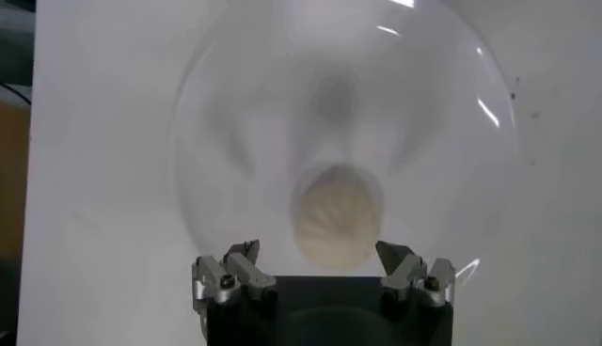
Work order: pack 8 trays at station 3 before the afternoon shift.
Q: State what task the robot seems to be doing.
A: Picking up or placing a bun-like item on a plate
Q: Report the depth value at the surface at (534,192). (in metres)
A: 0.319
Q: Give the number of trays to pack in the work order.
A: 8 trays
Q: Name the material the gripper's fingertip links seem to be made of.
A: Metal, by the look of it
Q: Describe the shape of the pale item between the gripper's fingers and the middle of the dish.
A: It is rounded, like a small bun or dome.
